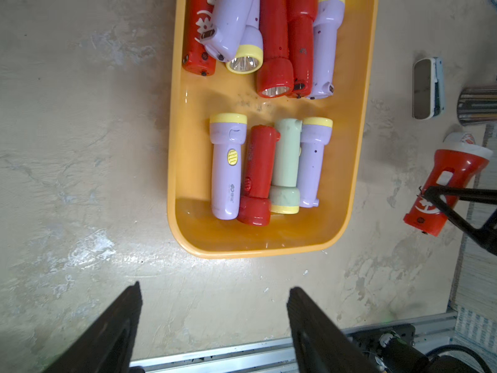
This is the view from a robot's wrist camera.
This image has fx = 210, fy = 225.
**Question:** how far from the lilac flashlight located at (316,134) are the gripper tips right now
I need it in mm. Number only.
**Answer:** 258

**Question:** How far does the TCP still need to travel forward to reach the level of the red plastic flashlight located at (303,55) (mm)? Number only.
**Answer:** 244

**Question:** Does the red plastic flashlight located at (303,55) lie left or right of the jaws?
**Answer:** right

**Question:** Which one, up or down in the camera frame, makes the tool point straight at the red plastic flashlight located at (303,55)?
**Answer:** up

